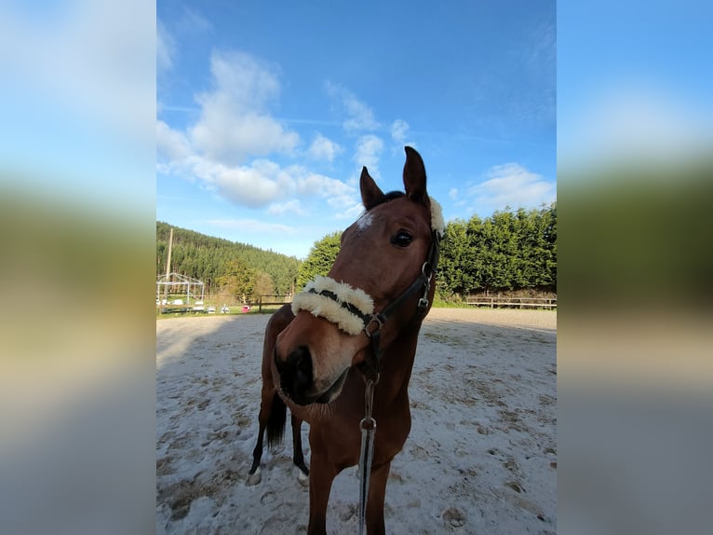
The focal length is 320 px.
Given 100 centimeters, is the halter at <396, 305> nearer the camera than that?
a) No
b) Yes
b
